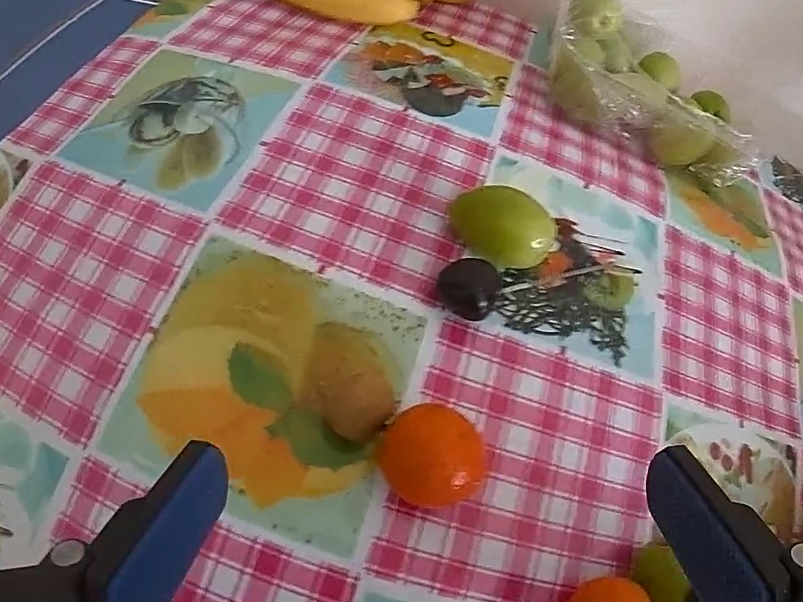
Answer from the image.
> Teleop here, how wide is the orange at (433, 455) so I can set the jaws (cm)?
I'd estimate 3.9 cm.
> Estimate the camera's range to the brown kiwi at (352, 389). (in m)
About 0.191 m.
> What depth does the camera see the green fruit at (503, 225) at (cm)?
Around 24.0 cm.
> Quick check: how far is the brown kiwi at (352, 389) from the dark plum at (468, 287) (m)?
I'd say 0.072 m.
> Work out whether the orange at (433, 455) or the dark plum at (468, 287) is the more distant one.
The dark plum lies farther out.
